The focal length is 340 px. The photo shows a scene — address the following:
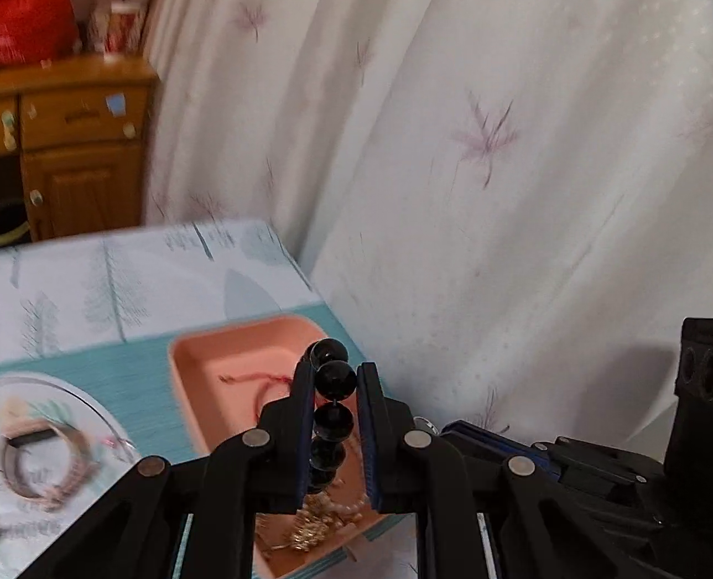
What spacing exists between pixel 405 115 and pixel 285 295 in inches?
8.64

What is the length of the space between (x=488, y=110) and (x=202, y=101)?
0.447m

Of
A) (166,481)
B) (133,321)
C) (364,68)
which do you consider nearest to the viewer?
(166,481)

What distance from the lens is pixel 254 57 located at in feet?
1.371

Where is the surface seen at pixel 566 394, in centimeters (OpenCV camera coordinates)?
(17.1, 8.4, 22.7)

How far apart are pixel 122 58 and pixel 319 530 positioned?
1104mm

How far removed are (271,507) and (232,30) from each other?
561mm

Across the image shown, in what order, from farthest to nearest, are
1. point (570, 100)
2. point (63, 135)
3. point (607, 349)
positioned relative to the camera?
point (63, 135)
point (607, 349)
point (570, 100)

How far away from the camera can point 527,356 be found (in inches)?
10.52

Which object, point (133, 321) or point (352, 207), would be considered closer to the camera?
point (133, 321)

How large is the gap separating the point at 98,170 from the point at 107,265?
601mm

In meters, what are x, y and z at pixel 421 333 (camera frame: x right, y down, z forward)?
(0.057, 0.038, 0.293)

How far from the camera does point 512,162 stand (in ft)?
0.651

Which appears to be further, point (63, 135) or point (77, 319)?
point (63, 135)

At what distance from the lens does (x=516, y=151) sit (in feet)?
0.636

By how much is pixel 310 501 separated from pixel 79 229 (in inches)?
36.59

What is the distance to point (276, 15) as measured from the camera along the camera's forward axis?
37.2 centimetres

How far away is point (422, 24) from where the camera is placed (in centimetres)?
20.5

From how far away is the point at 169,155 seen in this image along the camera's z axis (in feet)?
1.913

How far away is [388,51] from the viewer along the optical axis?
1.071 ft

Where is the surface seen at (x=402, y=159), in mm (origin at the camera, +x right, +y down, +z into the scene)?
(38, -103, 257)

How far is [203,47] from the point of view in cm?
38.6

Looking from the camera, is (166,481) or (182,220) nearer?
(166,481)
